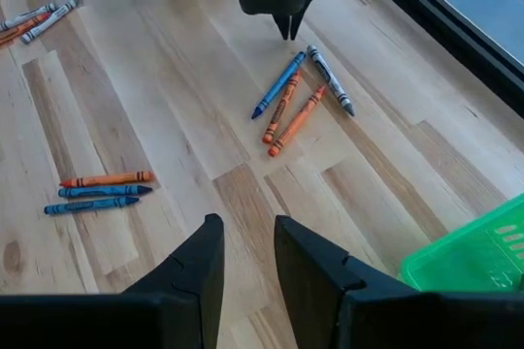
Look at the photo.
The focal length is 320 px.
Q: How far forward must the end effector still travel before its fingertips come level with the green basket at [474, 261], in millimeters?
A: Measured along the approach axis, the fingertips are short of the green basket at [474, 261] by 112mm.
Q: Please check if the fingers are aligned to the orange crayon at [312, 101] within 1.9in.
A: no
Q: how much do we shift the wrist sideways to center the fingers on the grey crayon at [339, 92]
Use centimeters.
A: With respect to the gripper tips, the lateral displacement of the grey crayon at [339, 92] is 10.2cm right.
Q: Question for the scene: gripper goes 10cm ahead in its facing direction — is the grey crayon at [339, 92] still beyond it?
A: yes
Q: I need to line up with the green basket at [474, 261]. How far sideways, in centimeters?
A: With respect to the gripper tips, the lateral displacement of the green basket at [474, 261] is 18.9cm right.
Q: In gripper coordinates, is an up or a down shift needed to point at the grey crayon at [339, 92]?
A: For pointing at the grey crayon at [339, 92], the required vertical shift in the gripper frame is up.
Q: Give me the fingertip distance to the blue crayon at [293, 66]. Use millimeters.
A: The blue crayon at [293, 66] lies roughly 259mm from the fingertips.
